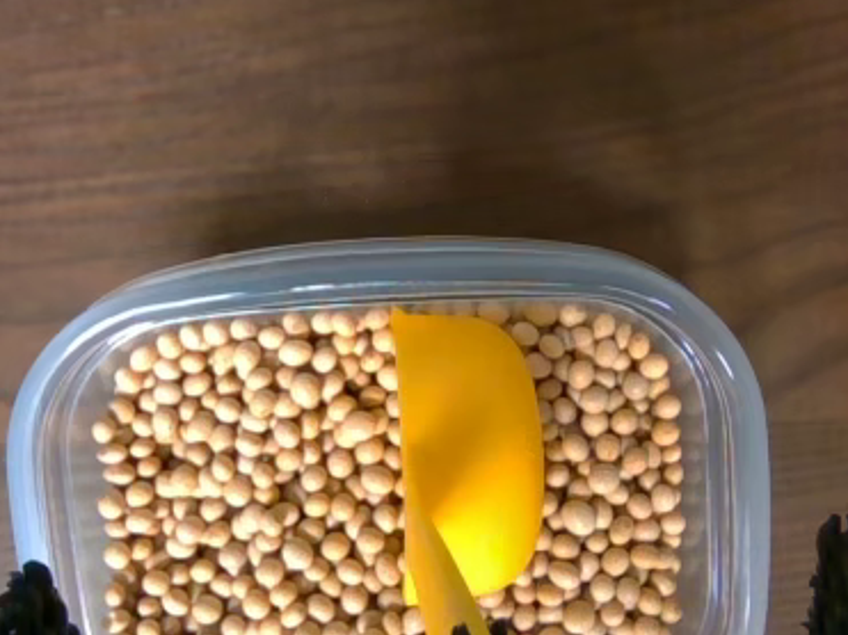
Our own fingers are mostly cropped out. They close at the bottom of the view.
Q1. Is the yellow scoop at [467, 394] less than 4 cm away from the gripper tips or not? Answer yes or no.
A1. No

